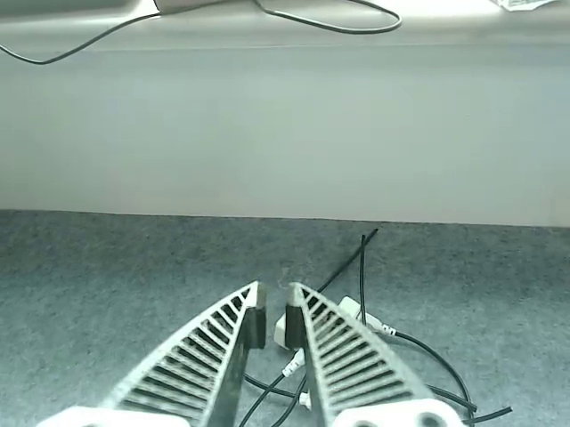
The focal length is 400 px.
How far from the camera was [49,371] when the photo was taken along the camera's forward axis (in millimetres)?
406

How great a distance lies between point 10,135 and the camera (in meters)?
0.454

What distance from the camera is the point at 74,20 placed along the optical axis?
0.316 m

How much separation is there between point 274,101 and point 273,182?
0.112 meters

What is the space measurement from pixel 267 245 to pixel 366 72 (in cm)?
23.0

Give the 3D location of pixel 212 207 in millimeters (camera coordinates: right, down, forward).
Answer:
(-108, -8, 518)

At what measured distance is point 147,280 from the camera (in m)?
0.468

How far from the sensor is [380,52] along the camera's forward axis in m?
0.348

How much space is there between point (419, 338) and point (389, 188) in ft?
0.554

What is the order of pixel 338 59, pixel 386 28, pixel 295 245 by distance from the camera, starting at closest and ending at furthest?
pixel 386 28, pixel 338 59, pixel 295 245

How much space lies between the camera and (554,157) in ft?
1.375

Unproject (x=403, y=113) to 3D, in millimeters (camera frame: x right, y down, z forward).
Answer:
(105, -99, 394)

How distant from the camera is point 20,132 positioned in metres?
0.448

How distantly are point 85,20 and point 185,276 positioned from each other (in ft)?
0.897

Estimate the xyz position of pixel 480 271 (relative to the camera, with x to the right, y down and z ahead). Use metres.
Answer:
(0.203, 0.064, 0.445)

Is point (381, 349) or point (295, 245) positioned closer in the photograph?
point (381, 349)

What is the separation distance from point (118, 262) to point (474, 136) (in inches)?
16.75

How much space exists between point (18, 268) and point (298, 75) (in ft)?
1.360

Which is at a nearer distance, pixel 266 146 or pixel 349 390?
pixel 349 390

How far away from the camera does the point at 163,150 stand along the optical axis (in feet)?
1.485

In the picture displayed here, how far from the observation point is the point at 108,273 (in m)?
0.479

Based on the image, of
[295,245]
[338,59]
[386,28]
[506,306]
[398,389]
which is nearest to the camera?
[398,389]

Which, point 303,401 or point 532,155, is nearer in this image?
point 303,401
